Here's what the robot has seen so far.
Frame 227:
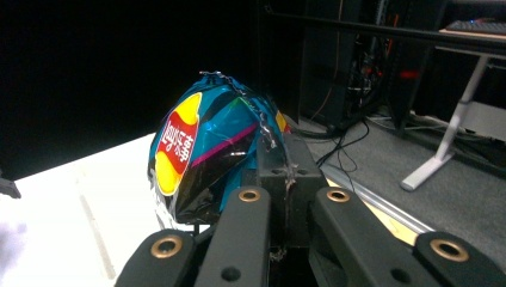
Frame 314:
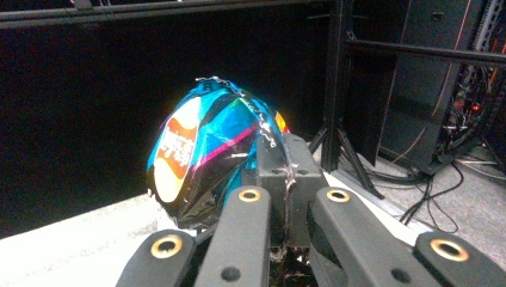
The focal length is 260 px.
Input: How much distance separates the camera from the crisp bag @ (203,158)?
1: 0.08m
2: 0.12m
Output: 2
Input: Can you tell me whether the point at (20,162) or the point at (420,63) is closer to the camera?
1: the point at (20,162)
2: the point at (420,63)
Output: 1
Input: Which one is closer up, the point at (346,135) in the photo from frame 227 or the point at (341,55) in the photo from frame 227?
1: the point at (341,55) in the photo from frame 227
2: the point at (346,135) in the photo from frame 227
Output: 1
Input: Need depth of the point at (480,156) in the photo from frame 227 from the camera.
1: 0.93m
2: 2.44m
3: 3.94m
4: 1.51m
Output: 4
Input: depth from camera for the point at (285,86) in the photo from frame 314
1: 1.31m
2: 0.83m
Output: 1
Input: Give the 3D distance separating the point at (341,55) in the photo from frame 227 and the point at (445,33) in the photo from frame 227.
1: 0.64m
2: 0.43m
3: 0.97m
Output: 1
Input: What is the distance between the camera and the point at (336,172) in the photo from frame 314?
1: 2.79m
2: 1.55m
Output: 2
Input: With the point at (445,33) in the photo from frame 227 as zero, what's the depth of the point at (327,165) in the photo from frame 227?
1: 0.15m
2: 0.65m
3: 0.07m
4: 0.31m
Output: 2
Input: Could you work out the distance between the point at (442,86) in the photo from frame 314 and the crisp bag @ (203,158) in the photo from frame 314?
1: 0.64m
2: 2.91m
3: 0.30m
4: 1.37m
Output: 4
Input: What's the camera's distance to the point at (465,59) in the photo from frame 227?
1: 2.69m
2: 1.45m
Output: 2
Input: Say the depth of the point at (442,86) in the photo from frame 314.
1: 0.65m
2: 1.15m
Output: 2
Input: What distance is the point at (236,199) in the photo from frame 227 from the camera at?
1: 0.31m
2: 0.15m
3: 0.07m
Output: 3
